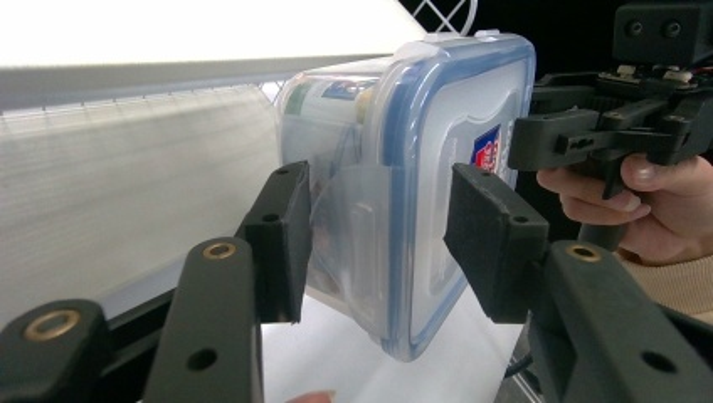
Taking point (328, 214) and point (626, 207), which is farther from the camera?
point (626, 207)

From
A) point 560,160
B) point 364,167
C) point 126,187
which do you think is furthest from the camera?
point 126,187

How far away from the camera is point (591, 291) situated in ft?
0.202

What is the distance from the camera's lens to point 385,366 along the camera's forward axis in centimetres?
34.4

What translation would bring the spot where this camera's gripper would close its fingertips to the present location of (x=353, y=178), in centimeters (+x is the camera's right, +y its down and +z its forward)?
(-0.6, -0.2, 0.2)

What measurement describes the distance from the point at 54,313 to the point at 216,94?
15.66 inches

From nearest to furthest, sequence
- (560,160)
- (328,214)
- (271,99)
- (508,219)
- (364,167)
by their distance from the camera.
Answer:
(508,219), (364,167), (328,214), (560,160), (271,99)

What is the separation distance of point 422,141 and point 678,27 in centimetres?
18.5

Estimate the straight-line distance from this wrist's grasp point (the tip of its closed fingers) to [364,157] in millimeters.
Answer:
9

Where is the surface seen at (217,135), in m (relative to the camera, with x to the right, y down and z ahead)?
(-0.146, -0.070, 0.382)

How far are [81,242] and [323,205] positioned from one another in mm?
225

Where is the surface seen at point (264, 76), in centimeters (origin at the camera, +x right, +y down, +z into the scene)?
(-3.9, -5.3, 15.3)

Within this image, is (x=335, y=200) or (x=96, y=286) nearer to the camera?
(x=335, y=200)

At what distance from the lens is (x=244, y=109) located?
1.403ft

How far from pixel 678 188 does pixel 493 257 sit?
0.581ft

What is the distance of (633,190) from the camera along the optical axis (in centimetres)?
20.7

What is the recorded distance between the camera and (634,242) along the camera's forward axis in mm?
233

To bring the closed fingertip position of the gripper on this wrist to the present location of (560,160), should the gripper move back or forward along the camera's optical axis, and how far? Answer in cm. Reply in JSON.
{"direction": "forward", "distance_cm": 6.1}

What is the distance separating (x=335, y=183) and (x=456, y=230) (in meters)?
0.040

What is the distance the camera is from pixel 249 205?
35.4cm

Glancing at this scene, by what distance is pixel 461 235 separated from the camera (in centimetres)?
10.1

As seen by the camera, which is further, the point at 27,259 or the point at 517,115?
the point at 27,259

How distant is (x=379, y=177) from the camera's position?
10.2 centimetres

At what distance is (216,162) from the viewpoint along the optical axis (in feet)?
1.183

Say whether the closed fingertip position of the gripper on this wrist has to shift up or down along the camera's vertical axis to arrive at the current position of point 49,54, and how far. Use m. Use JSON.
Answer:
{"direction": "up", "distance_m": 0.034}

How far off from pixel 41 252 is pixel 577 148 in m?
0.321

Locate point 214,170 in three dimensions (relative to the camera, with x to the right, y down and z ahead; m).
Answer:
(-0.138, -0.031, 0.354)
